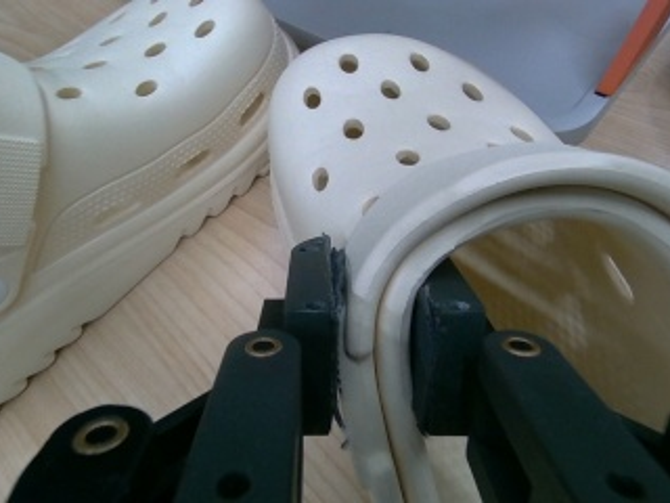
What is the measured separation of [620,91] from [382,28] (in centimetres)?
12.1

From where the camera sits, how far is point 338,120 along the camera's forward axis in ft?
0.466

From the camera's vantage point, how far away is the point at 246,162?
21.2 centimetres

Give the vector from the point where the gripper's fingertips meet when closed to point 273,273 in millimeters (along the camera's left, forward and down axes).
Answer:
(34, 88, 3)

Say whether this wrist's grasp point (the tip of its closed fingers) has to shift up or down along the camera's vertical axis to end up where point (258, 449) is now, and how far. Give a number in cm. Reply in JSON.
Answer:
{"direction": "down", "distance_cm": 1.6}

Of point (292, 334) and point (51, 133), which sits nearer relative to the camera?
point (292, 334)

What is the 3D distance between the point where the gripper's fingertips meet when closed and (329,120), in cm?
5.8

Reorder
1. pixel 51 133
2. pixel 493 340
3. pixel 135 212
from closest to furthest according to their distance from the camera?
pixel 493 340 → pixel 51 133 → pixel 135 212

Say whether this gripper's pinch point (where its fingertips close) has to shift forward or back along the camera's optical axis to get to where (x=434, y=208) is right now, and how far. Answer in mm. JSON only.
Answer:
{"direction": "back", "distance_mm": 31}

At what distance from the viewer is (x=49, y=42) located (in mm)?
316

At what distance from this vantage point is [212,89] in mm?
182

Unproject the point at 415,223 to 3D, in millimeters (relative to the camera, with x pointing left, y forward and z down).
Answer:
(-14, 82, -5)

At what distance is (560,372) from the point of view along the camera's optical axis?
65 millimetres

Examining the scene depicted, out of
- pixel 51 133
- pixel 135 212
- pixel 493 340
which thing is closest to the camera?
pixel 493 340

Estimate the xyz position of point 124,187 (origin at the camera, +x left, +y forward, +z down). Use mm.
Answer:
(83, 177, -25)

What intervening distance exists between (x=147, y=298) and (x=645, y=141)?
230mm

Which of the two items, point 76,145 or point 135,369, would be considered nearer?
point 76,145

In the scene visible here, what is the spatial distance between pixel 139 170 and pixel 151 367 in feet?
0.268

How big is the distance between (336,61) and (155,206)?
0.316 ft

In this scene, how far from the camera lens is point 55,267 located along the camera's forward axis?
0.574 ft

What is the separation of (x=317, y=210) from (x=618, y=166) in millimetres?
71

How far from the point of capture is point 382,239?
83 millimetres

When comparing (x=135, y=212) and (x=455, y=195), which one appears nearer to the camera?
(x=455, y=195)

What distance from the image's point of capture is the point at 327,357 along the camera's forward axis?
0.252 ft

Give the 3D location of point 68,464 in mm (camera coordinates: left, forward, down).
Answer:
(31, 52, 25)

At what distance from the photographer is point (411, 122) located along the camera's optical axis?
0.134 meters

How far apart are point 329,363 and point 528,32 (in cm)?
21.5
